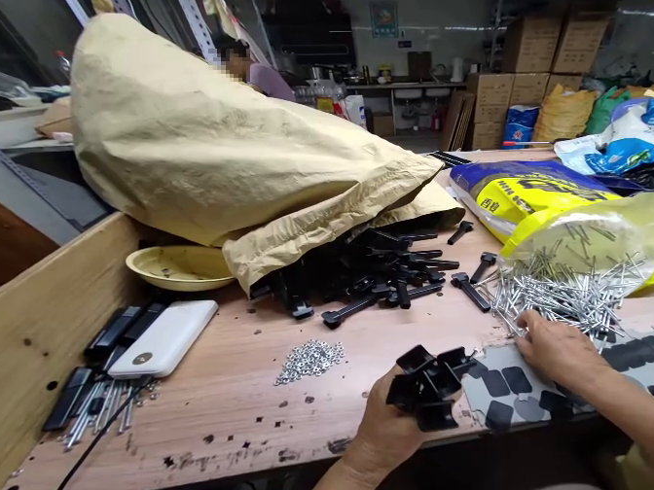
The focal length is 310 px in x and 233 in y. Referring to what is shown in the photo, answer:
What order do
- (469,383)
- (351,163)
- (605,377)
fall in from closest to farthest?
1. (605,377)
2. (469,383)
3. (351,163)

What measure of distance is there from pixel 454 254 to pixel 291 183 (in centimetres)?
35.9

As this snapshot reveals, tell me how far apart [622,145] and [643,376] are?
1070 mm

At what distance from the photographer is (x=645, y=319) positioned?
36.0cm

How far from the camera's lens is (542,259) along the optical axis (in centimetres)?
51.4

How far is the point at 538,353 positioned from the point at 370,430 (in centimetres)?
21.2

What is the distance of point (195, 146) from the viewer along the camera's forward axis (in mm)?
518

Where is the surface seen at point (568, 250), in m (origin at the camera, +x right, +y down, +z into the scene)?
(0.493, 0.018, 0.525)

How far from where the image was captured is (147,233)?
65.9 centimetres

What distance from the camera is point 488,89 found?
2015mm

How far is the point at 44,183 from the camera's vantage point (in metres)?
1.909

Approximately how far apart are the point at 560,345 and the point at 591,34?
270.1cm

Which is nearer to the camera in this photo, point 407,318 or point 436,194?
point 407,318

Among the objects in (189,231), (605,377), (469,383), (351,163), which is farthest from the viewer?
(189,231)

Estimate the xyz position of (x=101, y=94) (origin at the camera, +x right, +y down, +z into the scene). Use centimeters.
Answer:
(-32.5, -30.5, 56.8)

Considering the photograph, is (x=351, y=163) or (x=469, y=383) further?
(x=351, y=163)

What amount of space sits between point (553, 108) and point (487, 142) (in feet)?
2.449

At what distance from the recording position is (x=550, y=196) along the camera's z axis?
451mm

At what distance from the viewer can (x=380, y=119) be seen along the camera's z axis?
3.481 m

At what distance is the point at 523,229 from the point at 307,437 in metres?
0.463

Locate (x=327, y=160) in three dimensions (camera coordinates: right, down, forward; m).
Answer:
(0.003, -0.164, 0.459)

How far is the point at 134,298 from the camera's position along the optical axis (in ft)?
1.980
